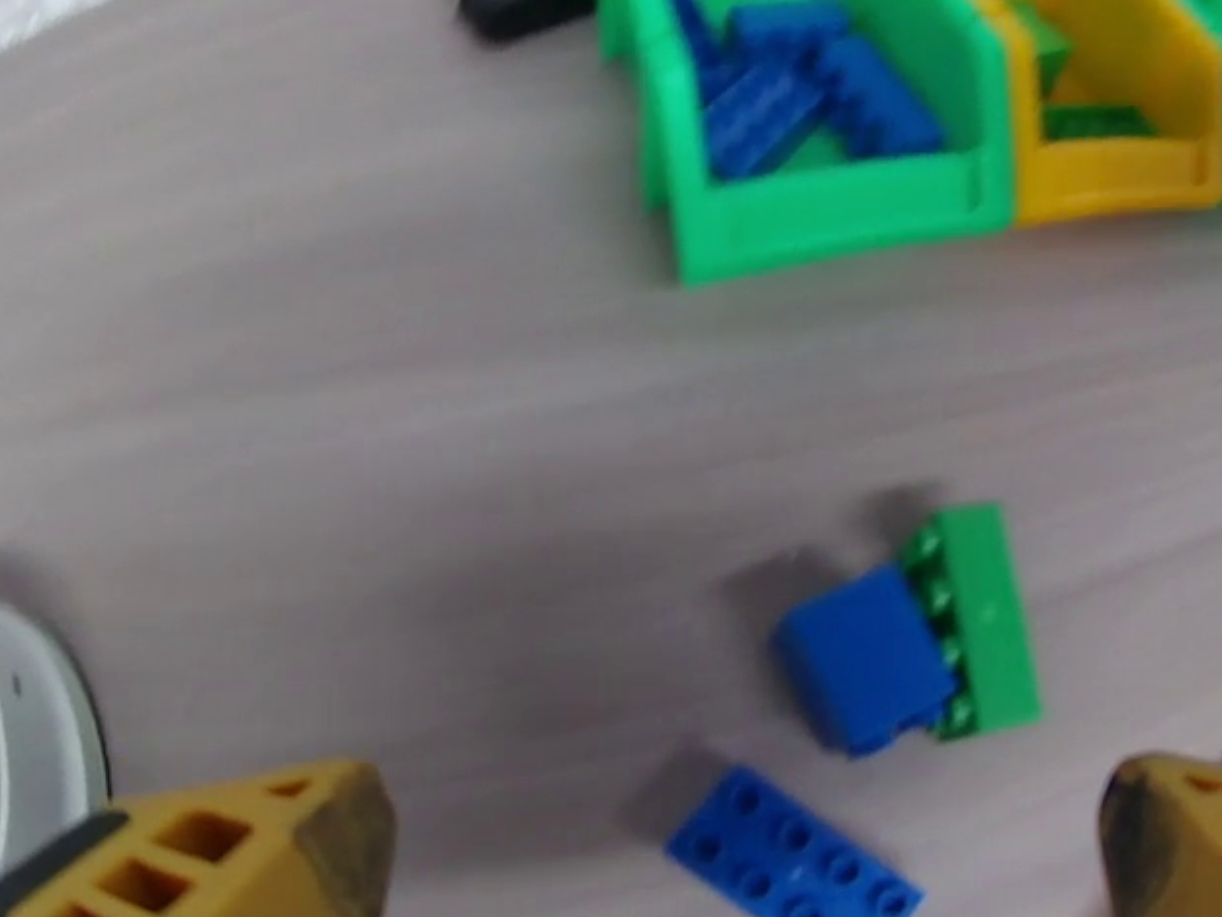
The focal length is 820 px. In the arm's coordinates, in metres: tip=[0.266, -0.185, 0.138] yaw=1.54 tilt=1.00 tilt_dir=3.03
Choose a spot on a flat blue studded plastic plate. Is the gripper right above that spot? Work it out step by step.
Flat blue studded plastic plate: at (792, 873)
Going straight down, the gripper lands at: (683, 832)
Offset right in the picture ≈ 0.027 m
Offset up in the picture ≈ -0.010 m
Picture right, in the arm's axes = (cos(yaw), sin(yaw)) = (cos(1.54), sin(1.54)) = (0.031, 1.000)
Picture up, in the arm's axes = (-sin(yaw), cos(yaw)) = (-1.000, 0.031)
Move = offset right × picture right + offset up × picture up = 0.027 × (0.031, 1.000) + (-0.010) × (-1.000, 0.031) = (0.011, 0.027) m
New position = tip + move = (0.266, -0.185) + (0.011, 0.027) = (0.277, -0.158) m
Distance to move = √(0.011² + 0.027²) = 0.029 m
Lined up (within 0.02 m)? 0.029 ≥ 0.02, so no
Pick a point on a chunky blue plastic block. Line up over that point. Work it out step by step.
Chunky blue plastic block: at (863, 659)
Going straight down, the gripper lands at: (683, 832)
Offset right in the picture ≈ 0.044 m
Offset up in the picture ≈ 0.044 m
Picture right, in the arm's axes = (cos(yaw), sin(yaw)) = (cos(1.54), sin(1.54)) = (0.031, 1.000)
Picture up, in the arm's axes = (-sin(yaw), cos(yaw)) = (-1.000, 0.031)
Move = offset right × picture right + offset up × picture up = 0.044 × (0.031, 1.000) + 0.044 × (-1.000, 0.031) = (-0.043, 0.045) m
New position = tip + move = (0.266, -0.185) + (-0.043, 0.045) = (0.223, -0.140) m
Distance to move = √((-0.043)² + 0.045²) = 0.062 m
Lined up to begin with (within 0.02 m)? 0.062 ≥ 0.02, so no
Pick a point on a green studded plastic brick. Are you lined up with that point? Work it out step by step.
Green studded plastic brick: at (982, 614)
Going straight down, the gripper lands at: (683, 832)
Offset right in the picture ≈ 0.077 m
Offset up in the picture ≈ 0.055 m
Picture right, in the arm's axes = (cos(yaw), sin(yaw)) = (cos(1.54), sin(1.54)) = (0.031, 1.000)
Picture up, in the arm's axes = (-sin(yaw), cos(yaw)) = (-1.000, 0.031)
Move = offset right × picture right + offset up × picture up = 0.077 × (0.031, 1.000) + 0.055 × (-1.000, 0.031) = (-0.053, 0.079) m
New position = tip + move = (0.266, -0.185) + (-0.053, 0.079) = (0.213, -0.106) m
Distance to move = √((-0.053)² + 0.079²) = 0.095 m
Lined up (within 0.02 m)? 0.095 ≥ 0.02, so no
